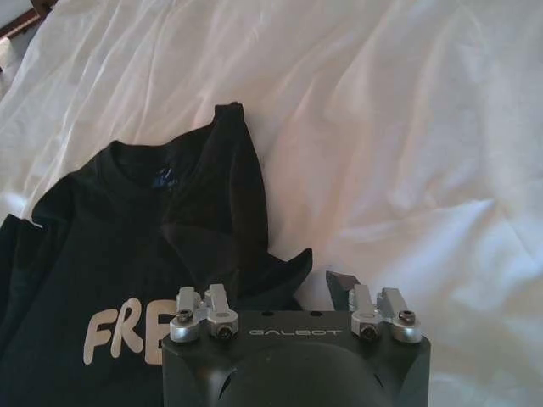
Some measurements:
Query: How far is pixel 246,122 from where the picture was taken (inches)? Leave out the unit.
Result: 14.4
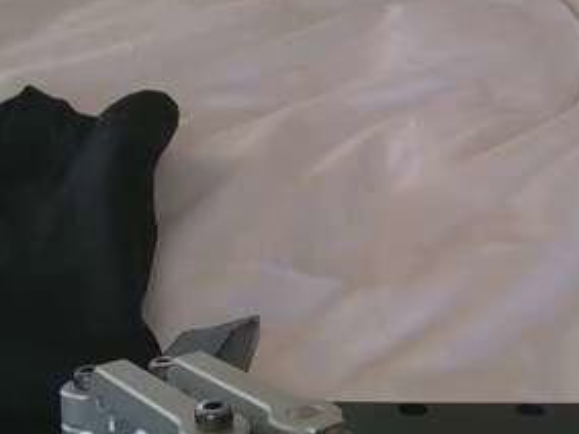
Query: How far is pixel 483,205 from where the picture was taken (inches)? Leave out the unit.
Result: 17.3
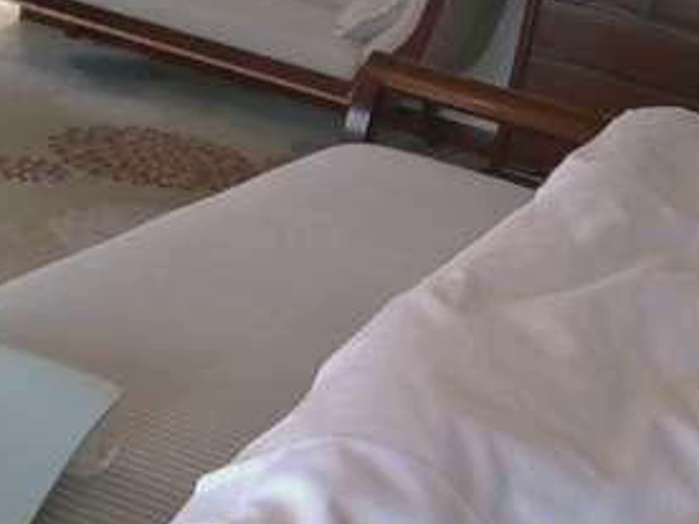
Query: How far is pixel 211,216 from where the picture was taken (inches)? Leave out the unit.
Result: 52.9
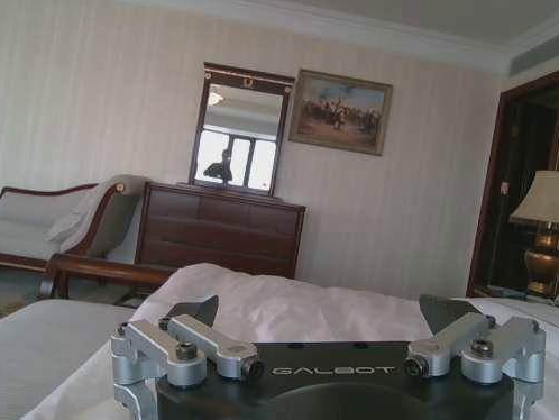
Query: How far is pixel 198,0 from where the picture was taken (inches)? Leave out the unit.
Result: 141.3
